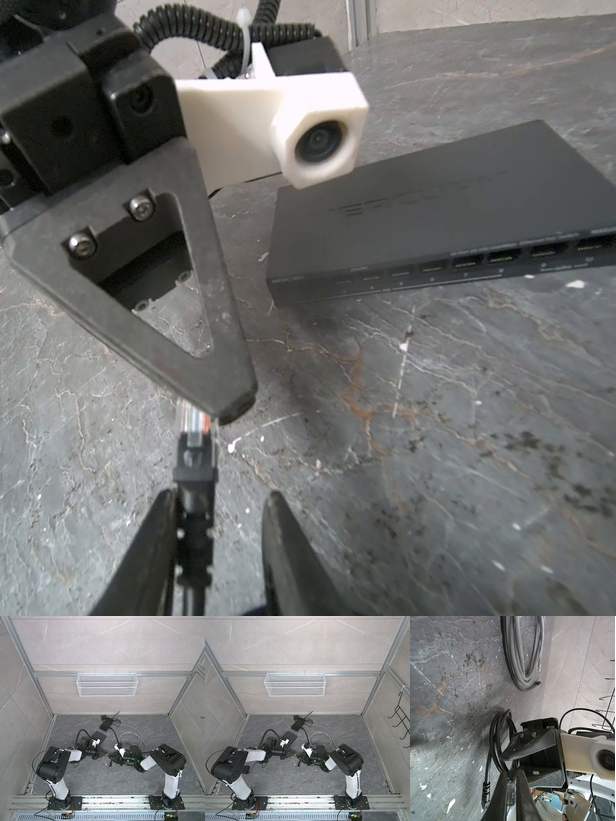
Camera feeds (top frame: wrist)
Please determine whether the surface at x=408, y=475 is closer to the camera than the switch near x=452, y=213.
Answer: Yes
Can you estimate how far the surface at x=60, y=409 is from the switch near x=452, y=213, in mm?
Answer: Approximately 253 millimeters
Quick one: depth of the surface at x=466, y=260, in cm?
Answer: Approximately 19.7 centimeters
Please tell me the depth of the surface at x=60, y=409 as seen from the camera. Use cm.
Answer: Approximately 19.0 centimeters
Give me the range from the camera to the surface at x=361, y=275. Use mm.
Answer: Approximately 198 millimeters
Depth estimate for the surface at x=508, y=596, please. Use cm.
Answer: Approximately 11.9 centimeters
